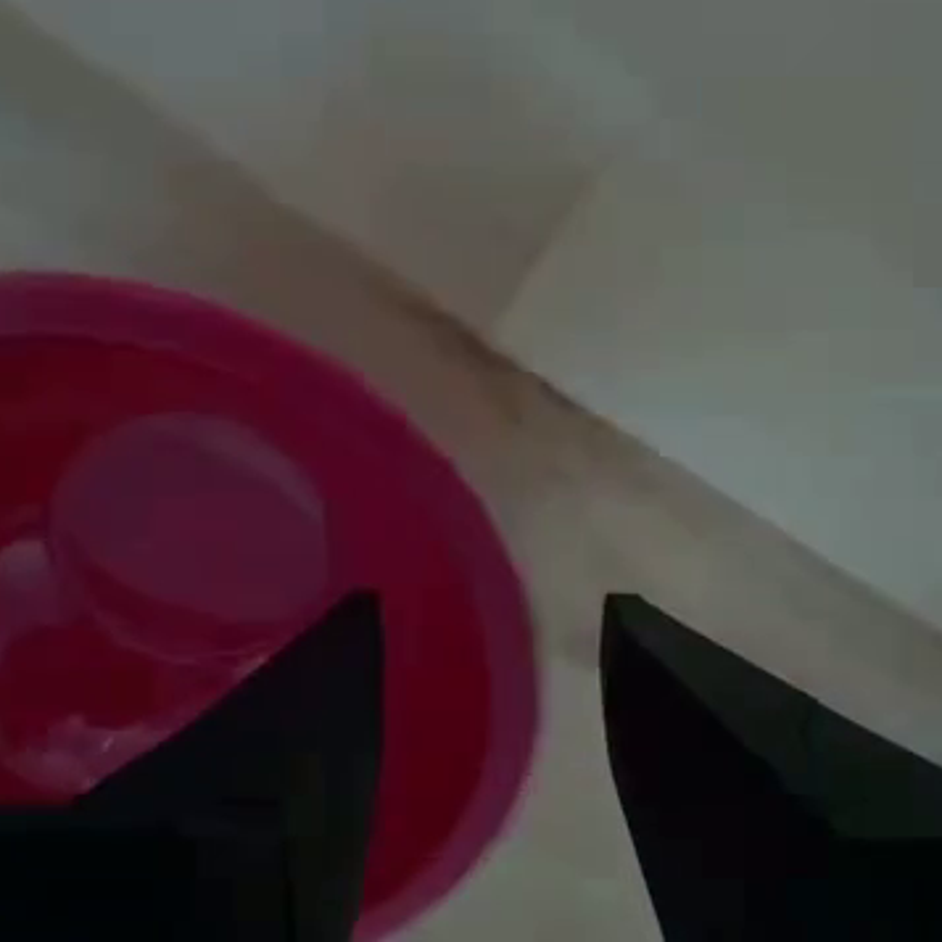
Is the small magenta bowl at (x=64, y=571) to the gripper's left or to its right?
left
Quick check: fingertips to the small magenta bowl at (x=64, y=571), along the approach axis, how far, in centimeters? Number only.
3.0
